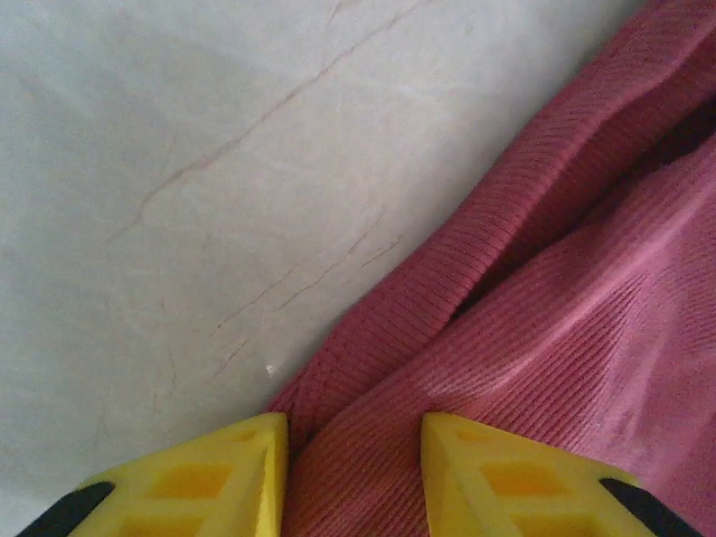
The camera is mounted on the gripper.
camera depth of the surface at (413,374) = 4 inches
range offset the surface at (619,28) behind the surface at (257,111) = 1 inch
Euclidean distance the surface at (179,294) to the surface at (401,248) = 2 inches
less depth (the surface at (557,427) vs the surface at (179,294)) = the surface at (179,294)
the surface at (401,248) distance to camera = 4 inches
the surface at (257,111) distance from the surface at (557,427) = 4 inches
